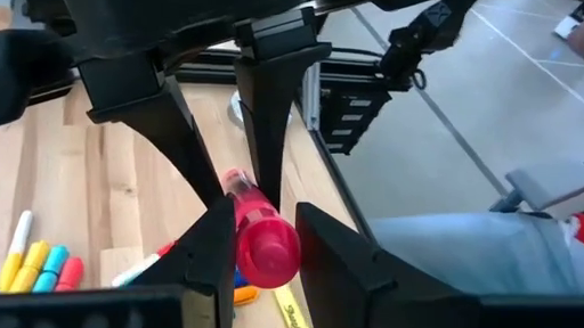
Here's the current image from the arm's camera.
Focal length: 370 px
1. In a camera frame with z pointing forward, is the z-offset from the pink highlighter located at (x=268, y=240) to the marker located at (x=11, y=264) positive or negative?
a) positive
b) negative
a)
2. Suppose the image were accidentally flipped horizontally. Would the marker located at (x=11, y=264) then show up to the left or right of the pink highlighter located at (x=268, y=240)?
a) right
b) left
a)
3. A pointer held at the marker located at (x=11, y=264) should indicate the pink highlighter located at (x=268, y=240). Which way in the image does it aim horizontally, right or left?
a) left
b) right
b)
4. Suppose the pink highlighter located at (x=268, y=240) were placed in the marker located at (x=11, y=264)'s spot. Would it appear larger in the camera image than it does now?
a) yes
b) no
b)
